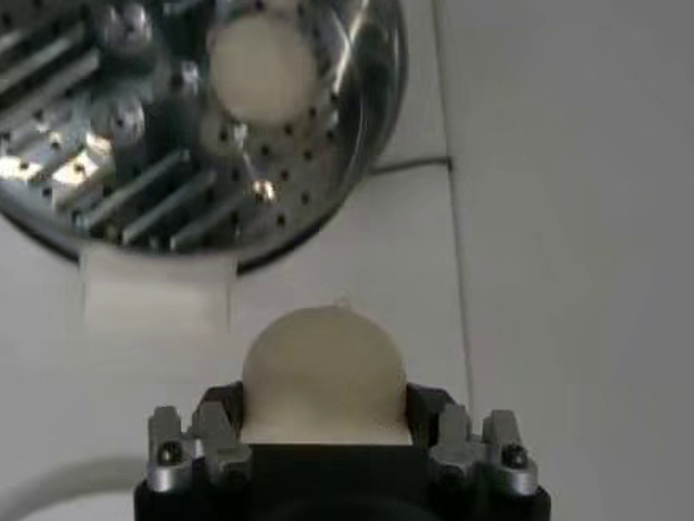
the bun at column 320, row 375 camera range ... 8 inches.
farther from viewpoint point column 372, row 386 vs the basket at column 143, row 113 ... The basket at column 143, row 113.
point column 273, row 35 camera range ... 14 inches.
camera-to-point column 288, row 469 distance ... 6 inches.
